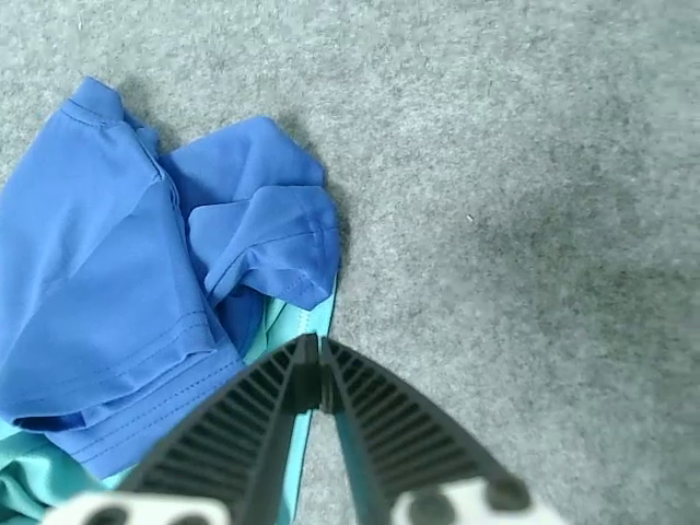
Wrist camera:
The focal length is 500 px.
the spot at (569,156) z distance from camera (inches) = 7
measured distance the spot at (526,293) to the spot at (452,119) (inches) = 3
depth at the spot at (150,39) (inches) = 9
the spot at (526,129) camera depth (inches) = 7
